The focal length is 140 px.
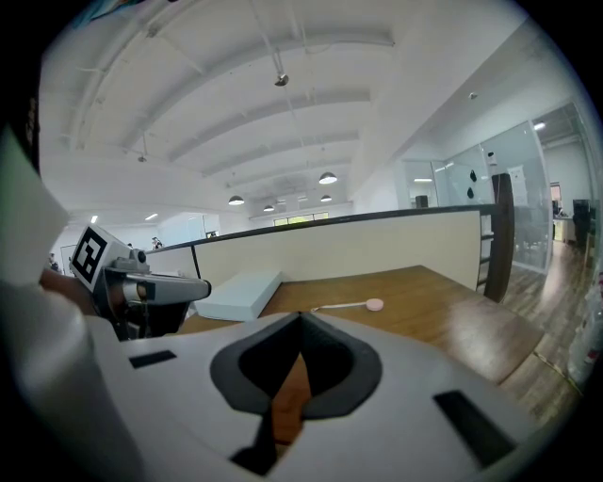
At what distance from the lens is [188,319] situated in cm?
38.7

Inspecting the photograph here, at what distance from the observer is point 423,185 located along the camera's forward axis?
2.762 m

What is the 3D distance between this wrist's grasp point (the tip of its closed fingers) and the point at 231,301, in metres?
0.398

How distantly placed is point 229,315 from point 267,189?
5719 mm

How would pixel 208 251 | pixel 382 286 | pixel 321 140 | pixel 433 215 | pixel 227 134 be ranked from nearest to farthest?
pixel 382 286
pixel 433 215
pixel 208 251
pixel 227 134
pixel 321 140

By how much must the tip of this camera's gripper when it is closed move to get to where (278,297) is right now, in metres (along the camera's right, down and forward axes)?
(-0.094, 0.172, 0.434)

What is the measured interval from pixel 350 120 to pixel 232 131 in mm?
2995

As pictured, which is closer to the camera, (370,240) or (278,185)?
(370,240)

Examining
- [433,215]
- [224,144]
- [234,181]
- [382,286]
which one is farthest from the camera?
[234,181]

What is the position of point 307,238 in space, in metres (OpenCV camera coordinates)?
(0.019, -0.010, 0.654)

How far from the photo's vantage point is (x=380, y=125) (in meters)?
2.365

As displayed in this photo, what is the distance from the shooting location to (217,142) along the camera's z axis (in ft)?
9.597

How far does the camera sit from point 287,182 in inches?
210.01

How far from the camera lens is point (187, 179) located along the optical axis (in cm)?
356.1

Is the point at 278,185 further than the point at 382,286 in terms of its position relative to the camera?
Yes

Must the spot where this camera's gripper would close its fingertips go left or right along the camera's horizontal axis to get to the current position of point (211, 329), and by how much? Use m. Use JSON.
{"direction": "left", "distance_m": 0.272}

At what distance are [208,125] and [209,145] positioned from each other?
2.246 ft

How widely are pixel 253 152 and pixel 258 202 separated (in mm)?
2139

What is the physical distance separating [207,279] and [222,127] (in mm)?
3648

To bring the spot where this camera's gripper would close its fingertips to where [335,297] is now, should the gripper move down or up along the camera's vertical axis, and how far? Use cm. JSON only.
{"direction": "down", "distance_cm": 14.7}

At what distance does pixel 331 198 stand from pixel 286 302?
518.6 centimetres

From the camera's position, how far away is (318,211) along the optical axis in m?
5.330

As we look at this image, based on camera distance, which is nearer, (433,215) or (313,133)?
(433,215)

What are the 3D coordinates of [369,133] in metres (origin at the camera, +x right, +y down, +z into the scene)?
(1.689, -2.753, 2.914)

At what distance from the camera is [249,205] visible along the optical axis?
5641 millimetres

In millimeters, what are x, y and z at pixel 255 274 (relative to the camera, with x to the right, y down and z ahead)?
(-234, 165, 666)

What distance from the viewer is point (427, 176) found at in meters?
2.698
